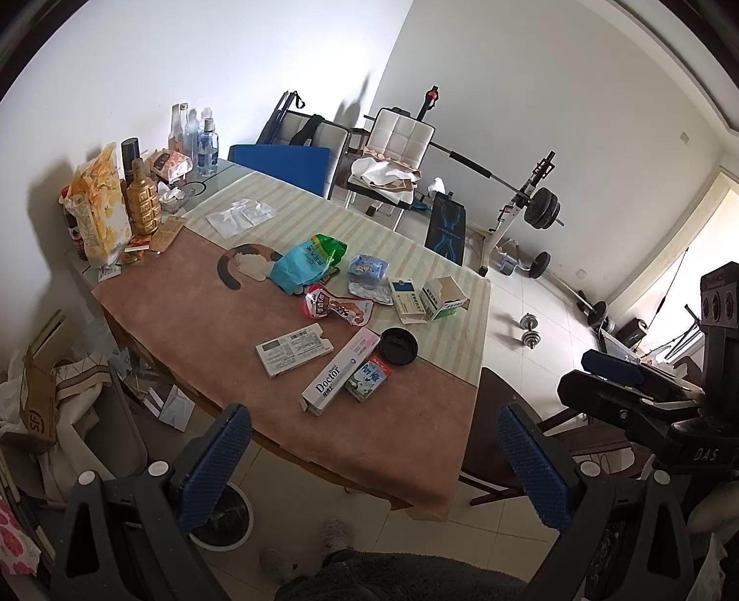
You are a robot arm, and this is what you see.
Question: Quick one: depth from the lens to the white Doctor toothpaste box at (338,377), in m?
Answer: 0.541 metres

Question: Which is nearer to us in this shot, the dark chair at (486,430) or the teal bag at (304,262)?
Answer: the teal bag

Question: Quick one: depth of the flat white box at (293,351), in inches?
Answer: 22.7 inches

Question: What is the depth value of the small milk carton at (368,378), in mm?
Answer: 559 millimetres

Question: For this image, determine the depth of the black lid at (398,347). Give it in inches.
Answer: 25.8 inches

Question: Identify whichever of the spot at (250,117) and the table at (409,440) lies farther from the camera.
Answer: the spot at (250,117)

